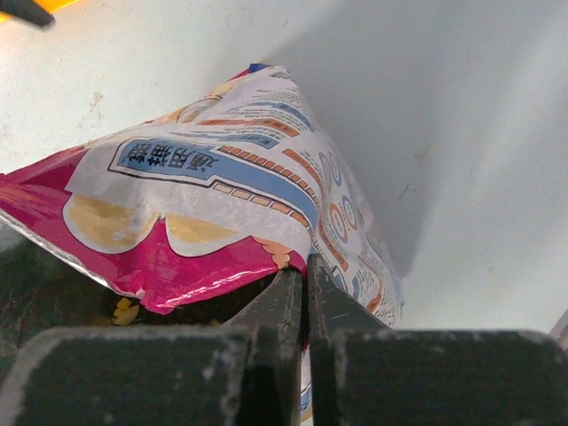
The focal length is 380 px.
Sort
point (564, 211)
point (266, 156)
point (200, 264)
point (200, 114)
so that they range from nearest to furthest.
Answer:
1. point (200, 264)
2. point (266, 156)
3. point (200, 114)
4. point (564, 211)

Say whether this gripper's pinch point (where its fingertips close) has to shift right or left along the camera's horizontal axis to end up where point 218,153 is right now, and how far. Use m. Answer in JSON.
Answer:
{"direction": "left", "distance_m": 0.037}

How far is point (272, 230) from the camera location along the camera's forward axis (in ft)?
0.459

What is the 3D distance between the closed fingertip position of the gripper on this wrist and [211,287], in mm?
37

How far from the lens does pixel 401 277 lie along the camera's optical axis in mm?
446

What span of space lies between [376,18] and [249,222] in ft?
1.289

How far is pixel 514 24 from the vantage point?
430mm

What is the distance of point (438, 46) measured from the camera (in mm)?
435

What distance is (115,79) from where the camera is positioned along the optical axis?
0.457 m

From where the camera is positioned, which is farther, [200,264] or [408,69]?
[408,69]

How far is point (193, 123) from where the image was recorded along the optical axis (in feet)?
0.708

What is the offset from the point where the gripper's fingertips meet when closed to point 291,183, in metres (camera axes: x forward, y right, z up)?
(0.012, -0.005, 0.031)

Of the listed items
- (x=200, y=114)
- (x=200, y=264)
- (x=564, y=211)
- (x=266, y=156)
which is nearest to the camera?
(x=200, y=264)

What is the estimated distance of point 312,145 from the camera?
212 millimetres

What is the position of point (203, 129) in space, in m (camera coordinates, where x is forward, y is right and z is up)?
(0.203, -0.042, 0.044)

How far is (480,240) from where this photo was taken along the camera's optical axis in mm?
440

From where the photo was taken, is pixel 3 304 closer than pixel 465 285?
Yes

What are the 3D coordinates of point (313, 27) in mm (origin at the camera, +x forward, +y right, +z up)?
(442, 35, 215)

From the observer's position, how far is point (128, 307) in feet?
1.028

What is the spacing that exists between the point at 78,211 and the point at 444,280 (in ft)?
1.310

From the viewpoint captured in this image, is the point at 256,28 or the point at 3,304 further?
the point at 256,28

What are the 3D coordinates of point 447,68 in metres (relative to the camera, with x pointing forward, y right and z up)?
(0.435, 0.192, 0.169)

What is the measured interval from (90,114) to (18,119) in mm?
87

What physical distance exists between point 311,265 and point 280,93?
6.76 inches

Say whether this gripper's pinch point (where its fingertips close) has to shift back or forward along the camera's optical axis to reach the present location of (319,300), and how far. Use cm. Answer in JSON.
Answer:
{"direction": "back", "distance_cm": 5.5}

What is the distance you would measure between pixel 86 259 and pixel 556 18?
1.779 feet

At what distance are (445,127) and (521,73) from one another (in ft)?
0.364
